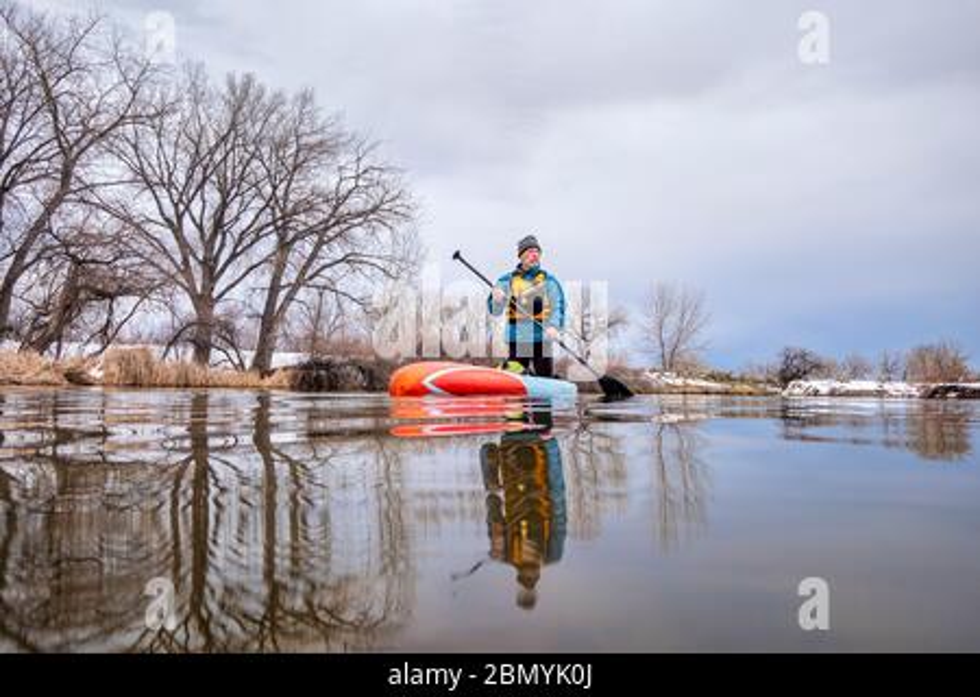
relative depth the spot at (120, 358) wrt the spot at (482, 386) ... 2.3 meters.
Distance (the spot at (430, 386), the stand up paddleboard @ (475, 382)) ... 0.3 meters.
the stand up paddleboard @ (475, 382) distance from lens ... 4.9 meters.
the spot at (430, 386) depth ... 5.0 meters.
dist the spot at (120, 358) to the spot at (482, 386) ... 4.4 meters.
